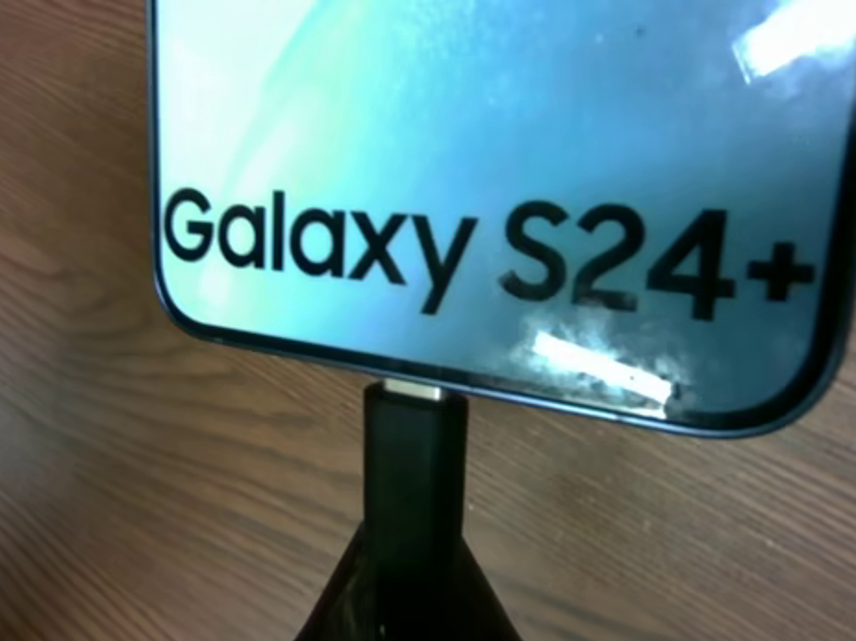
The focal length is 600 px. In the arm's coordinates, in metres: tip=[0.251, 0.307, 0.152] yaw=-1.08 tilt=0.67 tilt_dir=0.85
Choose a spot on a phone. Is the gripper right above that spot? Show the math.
Phone: pixel (510, 201)
Where the gripper would land: (529, 489)
Offset right in the picture ≈ 0.020 m, ignoring height (the point only appears left of the landing spot because of the viewpoint)
Offset up in the picture ≈ 0.039 m
Picture right, in the arm's axes = (cos(yaw), sin(yaw)) = (cos(-1.08), sin(-1.08)) = (0.471, -0.882)
Picture up, in the arm's axes = (-sin(yaw), cos(yaw)) = (0.882, 0.471)
Move = offset right × picture right + offset up × picture up = 0.020 × (0.471, -0.882) + 0.039 × (0.882, 0.471) = (0.044, 0.001) m
Target = tip + move = (0.251, 0.307) + (0.044, 0.001) = (0.295, 0.308) m
Distance to move = √(0.044² + 0.001²) = 0.044 m
Lined up (within 0.02 m)? 0.044 ≥ 0.02, so no
